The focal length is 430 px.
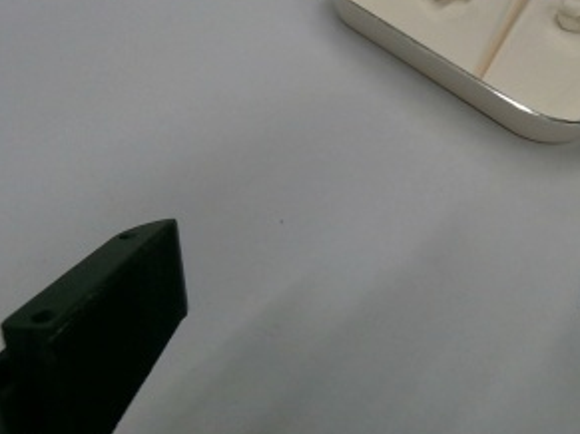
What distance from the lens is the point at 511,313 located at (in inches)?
5.05

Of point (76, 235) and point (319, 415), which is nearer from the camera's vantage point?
point (319, 415)

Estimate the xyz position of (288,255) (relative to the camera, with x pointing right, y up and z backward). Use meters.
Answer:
(0.000, -0.013, -0.144)

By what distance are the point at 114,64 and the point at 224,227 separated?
0.102 m

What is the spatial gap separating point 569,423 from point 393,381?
1.93 inches

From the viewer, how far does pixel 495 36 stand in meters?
0.193

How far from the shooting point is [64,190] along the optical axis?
0.537 feet

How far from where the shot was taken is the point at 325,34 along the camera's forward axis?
0.203 m

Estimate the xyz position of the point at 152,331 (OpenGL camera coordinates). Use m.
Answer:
(-0.025, -0.021, -0.084)

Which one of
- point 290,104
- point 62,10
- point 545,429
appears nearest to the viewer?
point 545,429

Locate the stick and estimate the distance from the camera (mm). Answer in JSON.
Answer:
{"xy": [509, 20], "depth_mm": 199}

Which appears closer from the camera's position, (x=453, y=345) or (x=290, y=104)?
(x=453, y=345)

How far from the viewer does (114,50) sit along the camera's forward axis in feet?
0.669

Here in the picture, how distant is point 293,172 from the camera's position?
0.162m

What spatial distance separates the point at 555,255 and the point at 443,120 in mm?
68

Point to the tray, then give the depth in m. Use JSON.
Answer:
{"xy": [475, 90], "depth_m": 0.161}

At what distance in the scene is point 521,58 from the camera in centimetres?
18.5

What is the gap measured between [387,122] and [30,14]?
7.12 inches

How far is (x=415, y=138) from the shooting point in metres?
0.167
